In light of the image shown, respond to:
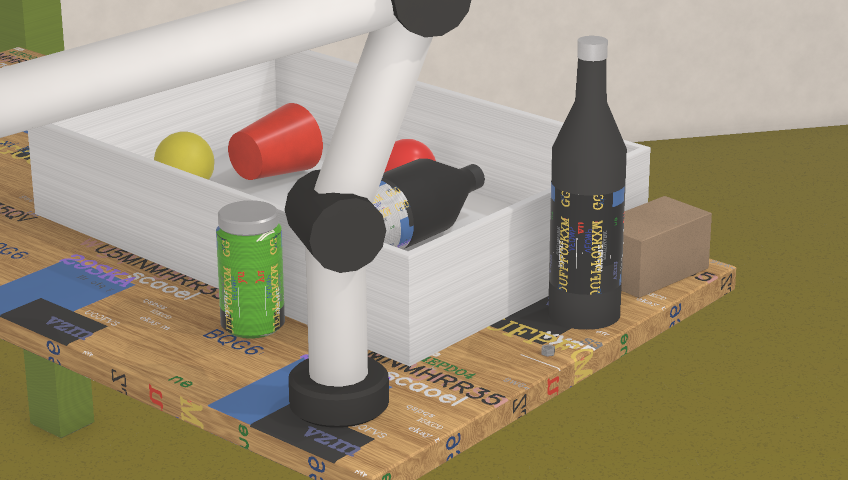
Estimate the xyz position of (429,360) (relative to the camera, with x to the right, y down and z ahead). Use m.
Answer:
(0.006, 0.121, 1.967)

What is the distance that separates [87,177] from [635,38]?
2.74 metres

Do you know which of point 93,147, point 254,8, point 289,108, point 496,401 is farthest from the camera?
point 289,108

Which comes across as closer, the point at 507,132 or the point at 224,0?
the point at 507,132

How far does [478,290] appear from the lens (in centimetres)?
200.9

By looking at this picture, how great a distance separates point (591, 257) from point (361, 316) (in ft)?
0.95

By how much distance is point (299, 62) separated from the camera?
2517 millimetres

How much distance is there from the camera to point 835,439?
3.50 metres

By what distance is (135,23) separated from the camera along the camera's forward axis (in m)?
4.50

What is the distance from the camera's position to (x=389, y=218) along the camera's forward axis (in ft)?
7.02

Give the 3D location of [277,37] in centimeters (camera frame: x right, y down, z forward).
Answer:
(-12.6, -17.4, 168.0)

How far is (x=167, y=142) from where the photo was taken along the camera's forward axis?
7.691ft

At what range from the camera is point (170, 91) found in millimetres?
2423

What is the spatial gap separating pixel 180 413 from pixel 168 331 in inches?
5.61

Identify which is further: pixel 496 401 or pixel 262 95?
pixel 262 95

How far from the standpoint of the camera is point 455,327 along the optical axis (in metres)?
2.00

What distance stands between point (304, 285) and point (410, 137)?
1.453 feet

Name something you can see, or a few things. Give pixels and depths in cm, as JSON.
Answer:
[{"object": "cup", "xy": [277, 144], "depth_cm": 236.1}, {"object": "bottle", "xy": [587, 202], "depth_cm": 197.4}]
